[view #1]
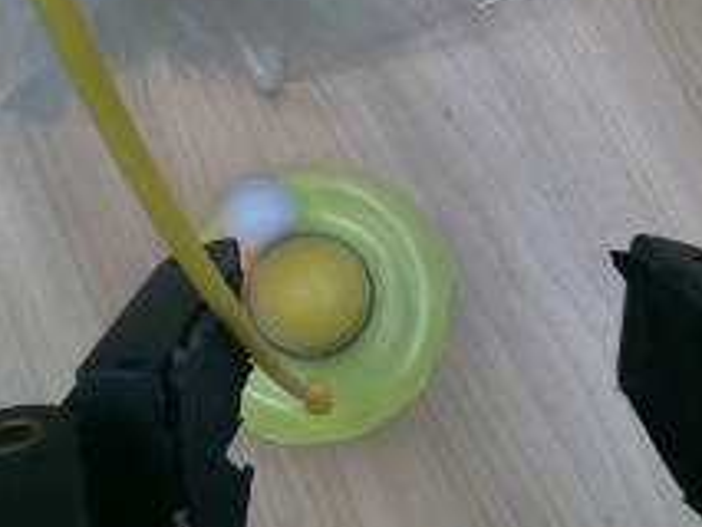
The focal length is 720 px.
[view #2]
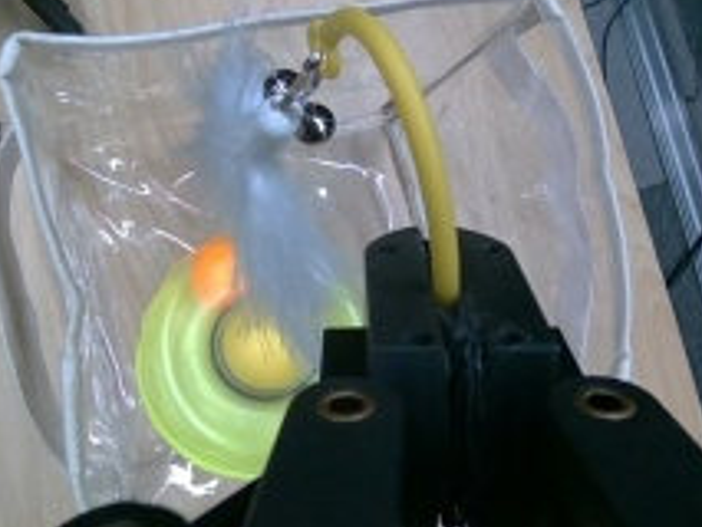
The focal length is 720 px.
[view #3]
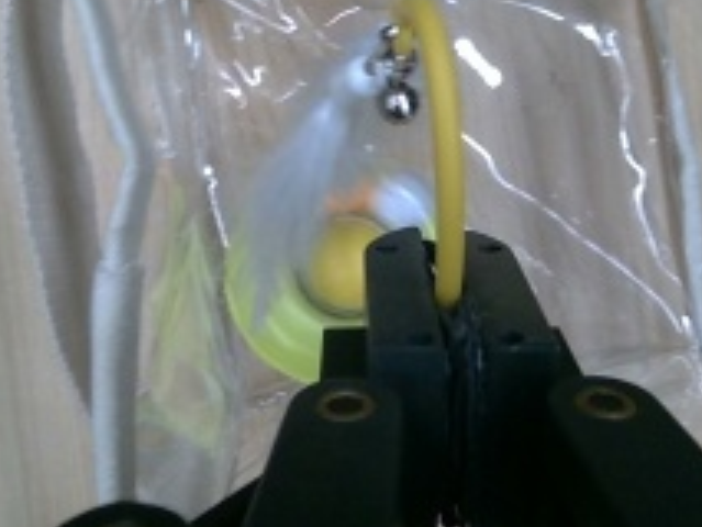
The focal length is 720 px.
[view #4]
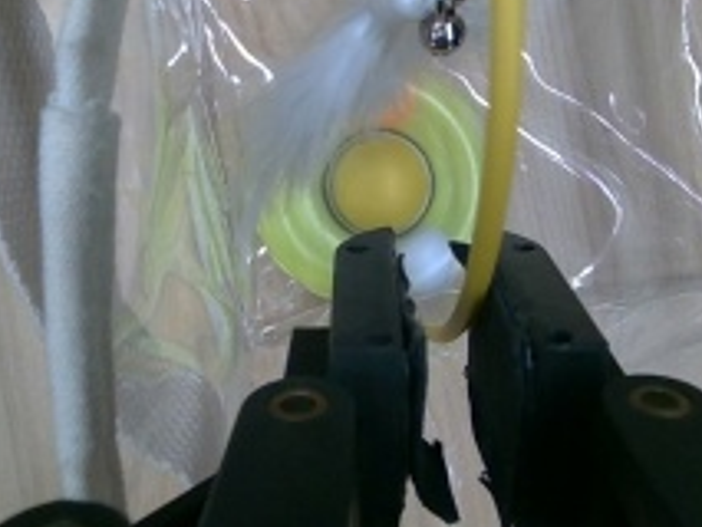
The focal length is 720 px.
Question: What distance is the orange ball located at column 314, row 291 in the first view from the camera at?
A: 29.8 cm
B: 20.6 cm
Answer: B: 20.6 cm

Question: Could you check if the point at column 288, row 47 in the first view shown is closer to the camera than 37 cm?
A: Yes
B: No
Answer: A: Yes

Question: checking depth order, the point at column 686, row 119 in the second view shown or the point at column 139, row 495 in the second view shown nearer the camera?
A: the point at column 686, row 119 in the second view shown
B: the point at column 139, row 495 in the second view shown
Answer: B: the point at column 139, row 495 in the second view shown

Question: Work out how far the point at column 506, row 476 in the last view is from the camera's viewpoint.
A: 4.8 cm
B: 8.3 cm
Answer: B: 8.3 cm

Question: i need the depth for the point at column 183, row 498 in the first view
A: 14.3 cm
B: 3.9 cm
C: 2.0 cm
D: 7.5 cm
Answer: D: 7.5 cm

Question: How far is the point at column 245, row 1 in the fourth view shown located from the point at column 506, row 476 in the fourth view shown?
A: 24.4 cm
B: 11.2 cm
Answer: A: 24.4 cm

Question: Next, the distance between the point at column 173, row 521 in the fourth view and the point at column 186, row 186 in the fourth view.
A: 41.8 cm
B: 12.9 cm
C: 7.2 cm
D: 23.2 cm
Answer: D: 23.2 cm

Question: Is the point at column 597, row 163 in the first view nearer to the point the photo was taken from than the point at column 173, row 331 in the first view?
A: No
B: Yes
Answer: A: No

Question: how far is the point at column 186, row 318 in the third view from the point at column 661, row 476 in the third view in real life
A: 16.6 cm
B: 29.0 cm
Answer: B: 29.0 cm

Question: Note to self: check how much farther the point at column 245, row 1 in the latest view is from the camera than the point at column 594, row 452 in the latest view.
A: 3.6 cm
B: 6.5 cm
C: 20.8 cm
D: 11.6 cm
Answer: C: 20.8 cm

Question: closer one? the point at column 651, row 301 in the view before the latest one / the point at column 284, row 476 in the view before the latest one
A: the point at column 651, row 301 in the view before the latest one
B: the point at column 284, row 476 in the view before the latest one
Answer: B: the point at column 284, row 476 in the view before the latest one

